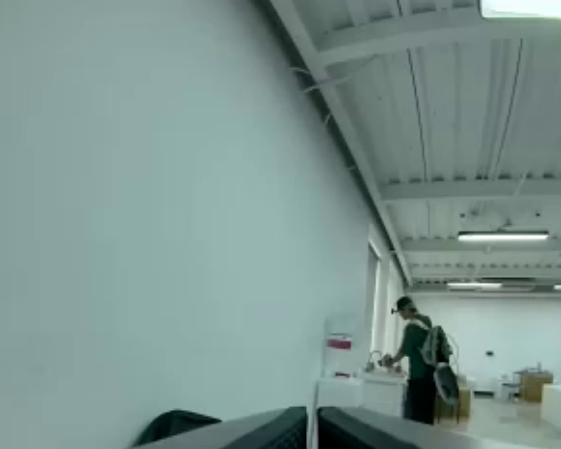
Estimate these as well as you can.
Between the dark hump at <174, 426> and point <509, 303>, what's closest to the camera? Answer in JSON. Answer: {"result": "dark hump at <174, 426>"}
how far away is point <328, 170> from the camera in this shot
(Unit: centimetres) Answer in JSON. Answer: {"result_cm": 217}
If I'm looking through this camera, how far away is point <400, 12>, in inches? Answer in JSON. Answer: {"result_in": 54}
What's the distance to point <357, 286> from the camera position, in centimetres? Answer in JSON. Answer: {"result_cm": 268}
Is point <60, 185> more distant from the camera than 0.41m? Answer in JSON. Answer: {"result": true}
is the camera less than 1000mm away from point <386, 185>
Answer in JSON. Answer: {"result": false}
